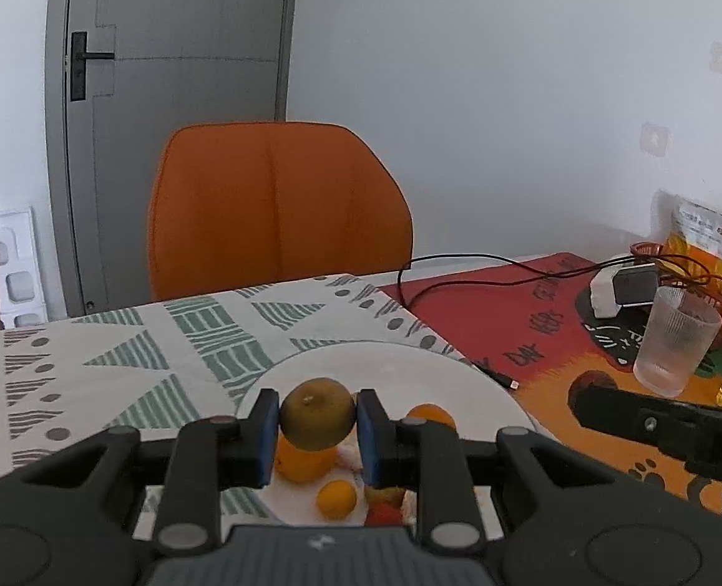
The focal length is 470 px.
Question: Tell me the distance from the viewpoint to the plate at (x=424, y=366).
Answer: Approximately 37.2 centimeters.

Question: In this photo, does the tabletop at (x=12, y=373) lie less than 20 centimeters from the point the shot was taken from? Reply YES or NO.
Answer: NO

Question: From the camera, how far is the spot at (x=677, y=434)?
Answer: About 13.0 centimeters.

